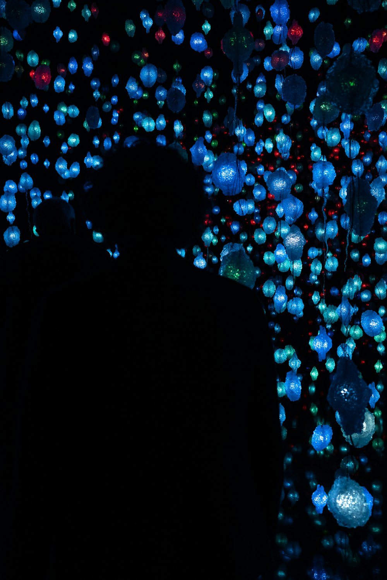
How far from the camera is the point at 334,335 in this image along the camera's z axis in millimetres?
5676

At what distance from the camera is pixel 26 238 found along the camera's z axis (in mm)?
5410

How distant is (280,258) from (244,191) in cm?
105

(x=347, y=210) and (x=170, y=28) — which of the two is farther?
(x=170, y=28)

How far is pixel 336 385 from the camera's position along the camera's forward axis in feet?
6.88

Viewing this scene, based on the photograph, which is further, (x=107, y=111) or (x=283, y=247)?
(x=107, y=111)

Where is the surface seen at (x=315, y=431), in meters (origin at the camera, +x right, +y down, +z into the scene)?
(0.73, 0.85, 3.25)

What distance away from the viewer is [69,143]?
4.59m

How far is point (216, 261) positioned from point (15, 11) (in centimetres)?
289

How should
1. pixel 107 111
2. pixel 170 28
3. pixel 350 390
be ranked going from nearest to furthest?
pixel 350 390
pixel 170 28
pixel 107 111

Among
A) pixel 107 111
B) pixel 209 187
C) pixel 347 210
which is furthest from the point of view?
pixel 107 111

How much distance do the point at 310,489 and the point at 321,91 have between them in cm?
251

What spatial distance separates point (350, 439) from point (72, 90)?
13.1 ft

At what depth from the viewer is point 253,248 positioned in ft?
18.6

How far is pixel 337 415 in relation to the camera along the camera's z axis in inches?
82.6

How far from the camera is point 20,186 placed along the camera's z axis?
176 inches

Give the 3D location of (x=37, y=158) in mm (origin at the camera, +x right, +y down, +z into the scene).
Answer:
(-1460, -1231, 5066)

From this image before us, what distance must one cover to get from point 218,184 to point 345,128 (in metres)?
1.83

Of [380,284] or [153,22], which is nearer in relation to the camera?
[380,284]

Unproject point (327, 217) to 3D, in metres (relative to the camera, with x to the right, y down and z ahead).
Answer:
(1.36, -0.74, 5.47)

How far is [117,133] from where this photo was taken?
198 inches

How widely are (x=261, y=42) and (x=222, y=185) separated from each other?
1.78m

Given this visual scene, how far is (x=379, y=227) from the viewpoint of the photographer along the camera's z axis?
18.0 ft
